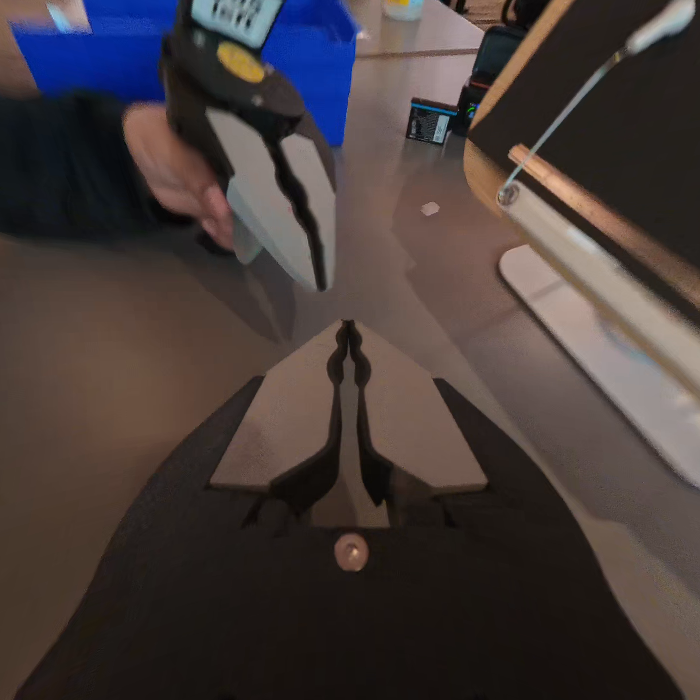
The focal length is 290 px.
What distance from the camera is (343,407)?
7.89 inches

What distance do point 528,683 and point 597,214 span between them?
19.5 centimetres

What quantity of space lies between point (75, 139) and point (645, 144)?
1.143ft

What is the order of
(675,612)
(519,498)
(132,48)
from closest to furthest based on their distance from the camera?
(519,498) < (675,612) < (132,48)

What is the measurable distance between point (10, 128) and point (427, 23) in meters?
0.76

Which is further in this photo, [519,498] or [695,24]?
[695,24]

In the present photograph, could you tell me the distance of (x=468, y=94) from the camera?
353 mm

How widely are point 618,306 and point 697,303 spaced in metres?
0.03

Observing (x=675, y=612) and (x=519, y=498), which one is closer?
(x=519, y=498)

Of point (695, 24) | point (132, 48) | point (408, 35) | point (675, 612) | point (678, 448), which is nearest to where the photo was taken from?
point (695, 24)

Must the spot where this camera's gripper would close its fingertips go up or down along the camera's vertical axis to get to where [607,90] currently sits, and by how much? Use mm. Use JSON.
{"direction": "up", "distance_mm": 119}

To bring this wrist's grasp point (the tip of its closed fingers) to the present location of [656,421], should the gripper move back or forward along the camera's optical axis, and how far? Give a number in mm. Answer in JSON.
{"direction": "forward", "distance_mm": 48}

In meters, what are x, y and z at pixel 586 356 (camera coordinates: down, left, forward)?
(0.005, -0.180, 0.225)

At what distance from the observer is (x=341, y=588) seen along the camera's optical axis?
0.04m

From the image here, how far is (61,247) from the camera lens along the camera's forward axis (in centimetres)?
25.8

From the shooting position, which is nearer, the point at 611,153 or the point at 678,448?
the point at 611,153

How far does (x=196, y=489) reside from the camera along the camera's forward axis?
0.206ft

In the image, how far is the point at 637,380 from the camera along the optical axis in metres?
0.22

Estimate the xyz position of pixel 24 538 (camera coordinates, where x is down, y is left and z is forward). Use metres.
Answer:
(0.101, 0.175, 0.158)

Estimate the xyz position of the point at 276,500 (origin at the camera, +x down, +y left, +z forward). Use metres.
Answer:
(0.031, 0.015, 0.061)

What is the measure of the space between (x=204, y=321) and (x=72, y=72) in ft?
0.81

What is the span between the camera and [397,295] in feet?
0.82

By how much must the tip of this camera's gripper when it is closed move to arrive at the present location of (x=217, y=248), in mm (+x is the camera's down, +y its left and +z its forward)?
(-75, 117, 107)

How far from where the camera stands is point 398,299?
24.9 centimetres

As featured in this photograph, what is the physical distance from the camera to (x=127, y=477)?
6.84 inches

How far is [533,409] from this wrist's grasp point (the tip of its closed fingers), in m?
0.15

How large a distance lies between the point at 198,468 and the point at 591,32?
10.59 inches
